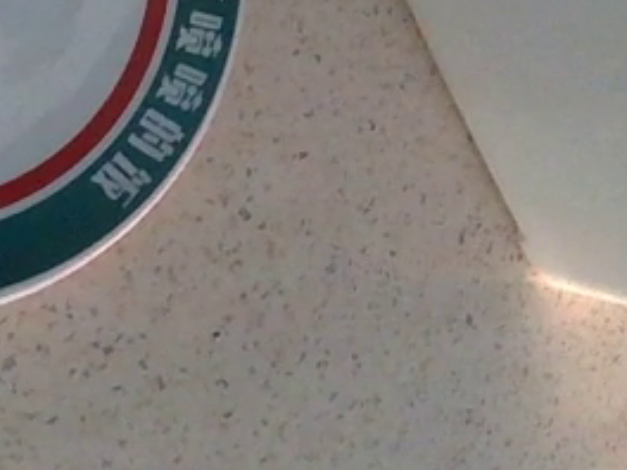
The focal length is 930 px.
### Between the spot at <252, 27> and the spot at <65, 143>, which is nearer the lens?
The spot at <65, 143>.

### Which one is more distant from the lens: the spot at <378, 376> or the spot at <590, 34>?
The spot at <378, 376>.

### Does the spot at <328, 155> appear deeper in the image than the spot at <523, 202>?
No.

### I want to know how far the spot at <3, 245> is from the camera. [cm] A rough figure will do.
About 22 cm.

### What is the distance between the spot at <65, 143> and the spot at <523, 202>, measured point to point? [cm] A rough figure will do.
About 18 cm.

